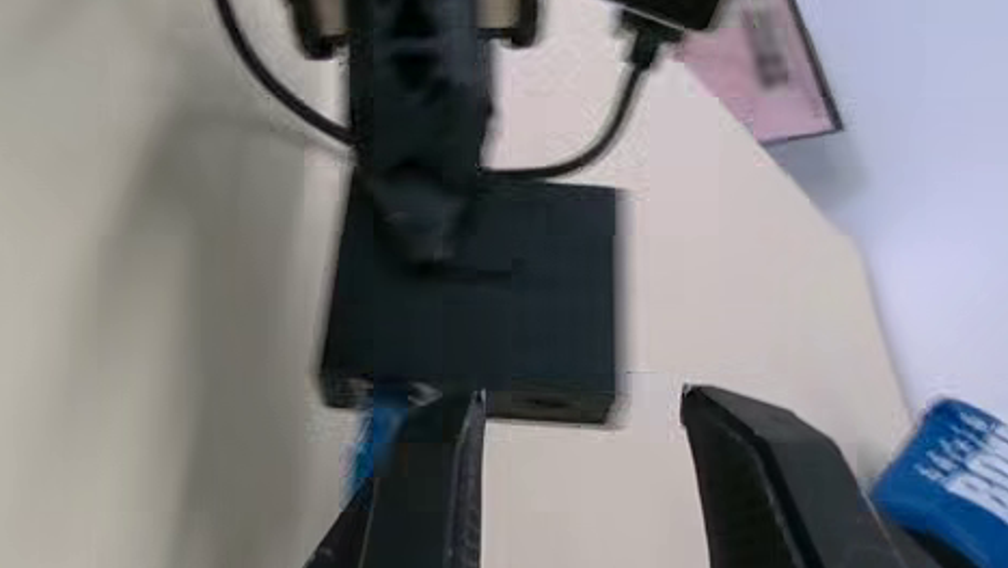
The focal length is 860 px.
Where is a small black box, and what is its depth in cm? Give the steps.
Position in the image: (514, 322)
Endpoints: (332, 285), (616, 305)
Size in pixels = sqrt((616 - 332)^2 + (305 - 285)^2) = 285 px
Physical size: about 5.4 cm
Distance from the camera = focal length * physical size / size in pixels = 860 * 5.4 / 285 = 16.3 cm
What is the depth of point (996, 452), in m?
0.463
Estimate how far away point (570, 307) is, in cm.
16.3
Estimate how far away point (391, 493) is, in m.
0.072
